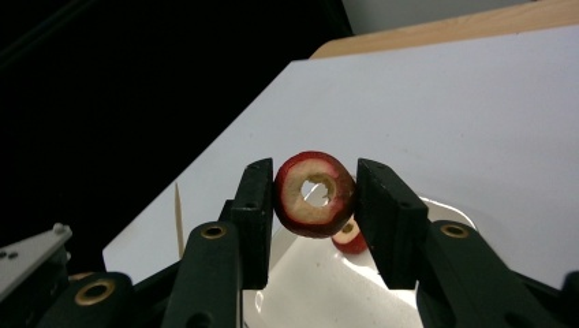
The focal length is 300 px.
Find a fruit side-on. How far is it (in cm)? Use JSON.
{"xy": [312, 222], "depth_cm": 9.2}
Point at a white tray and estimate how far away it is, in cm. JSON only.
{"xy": [324, 291], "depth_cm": 22.3}
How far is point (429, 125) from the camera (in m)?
0.283
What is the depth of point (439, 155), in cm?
25.3
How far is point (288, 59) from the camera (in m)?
1.509
